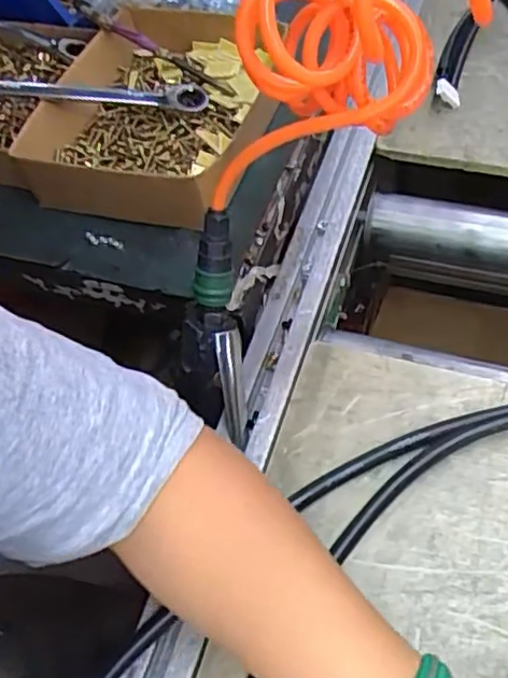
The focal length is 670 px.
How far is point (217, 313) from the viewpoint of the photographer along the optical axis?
0.437 meters

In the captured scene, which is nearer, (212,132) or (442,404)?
(442,404)

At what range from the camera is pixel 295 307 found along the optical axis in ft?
1.688

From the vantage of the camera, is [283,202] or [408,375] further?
[283,202]

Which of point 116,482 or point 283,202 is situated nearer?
point 116,482

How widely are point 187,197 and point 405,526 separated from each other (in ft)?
0.889

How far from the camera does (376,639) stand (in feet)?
0.985

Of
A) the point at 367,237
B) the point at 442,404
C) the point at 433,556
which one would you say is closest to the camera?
the point at 433,556

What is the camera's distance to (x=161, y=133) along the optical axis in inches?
22.54

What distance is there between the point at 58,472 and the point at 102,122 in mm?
383

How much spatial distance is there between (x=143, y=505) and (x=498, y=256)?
370 mm

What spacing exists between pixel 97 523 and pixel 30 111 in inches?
16.17

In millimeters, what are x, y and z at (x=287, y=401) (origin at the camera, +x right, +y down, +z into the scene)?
(23, 43, 457)

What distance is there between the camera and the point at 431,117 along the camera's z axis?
1.935 ft

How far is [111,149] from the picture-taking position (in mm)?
568

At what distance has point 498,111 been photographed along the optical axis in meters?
0.586

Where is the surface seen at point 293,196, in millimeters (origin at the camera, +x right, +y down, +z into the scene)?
(33, -118, 548)

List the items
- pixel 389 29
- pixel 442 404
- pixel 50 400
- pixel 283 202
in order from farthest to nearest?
pixel 283 202, pixel 442 404, pixel 389 29, pixel 50 400

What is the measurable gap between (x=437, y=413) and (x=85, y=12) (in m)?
0.466

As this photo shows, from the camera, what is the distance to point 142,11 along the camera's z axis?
605 millimetres

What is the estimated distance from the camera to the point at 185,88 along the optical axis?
58.3 centimetres

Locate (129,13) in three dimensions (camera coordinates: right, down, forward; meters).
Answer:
(-0.115, -0.303, 0.613)

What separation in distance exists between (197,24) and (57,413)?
44.1cm
